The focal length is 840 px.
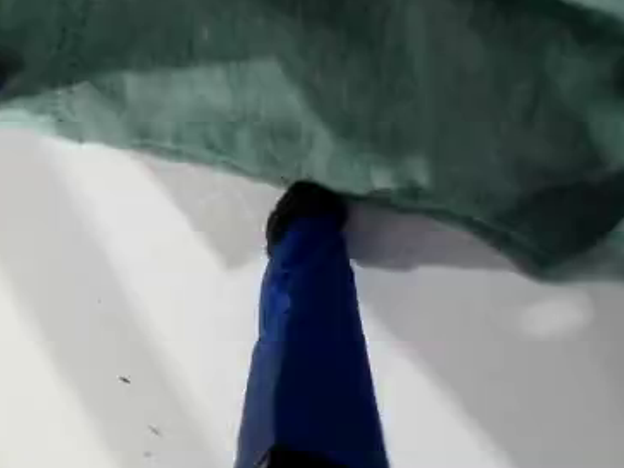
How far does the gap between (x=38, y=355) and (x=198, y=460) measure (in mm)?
59

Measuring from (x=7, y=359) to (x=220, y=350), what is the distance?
8.7 cm

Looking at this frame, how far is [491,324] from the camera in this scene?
0.559ft

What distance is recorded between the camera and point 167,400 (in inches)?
9.12

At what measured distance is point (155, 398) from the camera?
0.767 ft

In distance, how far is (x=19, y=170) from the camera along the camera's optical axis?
21.2 centimetres

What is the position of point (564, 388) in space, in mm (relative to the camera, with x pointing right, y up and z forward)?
(51, -31, 170)

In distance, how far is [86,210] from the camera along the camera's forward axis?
208 mm

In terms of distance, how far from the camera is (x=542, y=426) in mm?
177

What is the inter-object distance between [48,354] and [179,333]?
5.6 centimetres

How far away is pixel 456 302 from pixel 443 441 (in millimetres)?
39

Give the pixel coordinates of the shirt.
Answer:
(419,30)

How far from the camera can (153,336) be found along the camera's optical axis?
220mm

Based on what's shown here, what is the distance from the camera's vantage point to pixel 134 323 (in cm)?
22.1

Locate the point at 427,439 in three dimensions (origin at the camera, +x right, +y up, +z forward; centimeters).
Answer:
(2.7, -4.8, 19.3)
